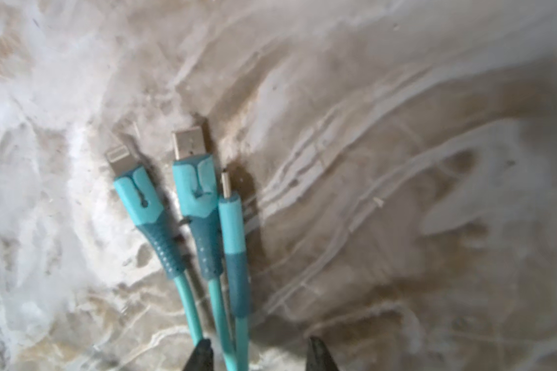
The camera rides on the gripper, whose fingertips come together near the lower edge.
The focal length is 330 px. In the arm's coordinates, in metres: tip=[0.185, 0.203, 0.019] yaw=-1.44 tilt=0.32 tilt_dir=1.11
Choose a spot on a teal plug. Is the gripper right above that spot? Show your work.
Teal plug: at (193, 170)
Spot straight below the gripper: (268, 337)
Offset right in the image ≈ -0.019 m
Offset up in the image ≈ 0.051 m
Image right, in the arm's axes = (cos(yaw), sin(yaw)) = (cos(-1.44), sin(-1.44)) = (0.130, -0.991)
Image up, in the arm's axes = (-sin(yaw), cos(yaw)) = (0.991, 0.130)
Move = offset right × image right + offset up × image up = -0.019 × (0.130, -0.991) + 0.051 × (0.991, 0.130) = (0.048, 0.025) m
New position = tip + move = (0.185, 0.203) + (0.048, 0.025) = (0.233, 0.228) m
Length of the move = √(0.048² + 0.025²) = 0.054 m
Lined up (within 0.02 m)? 0.054 ≥ 0.02, so no
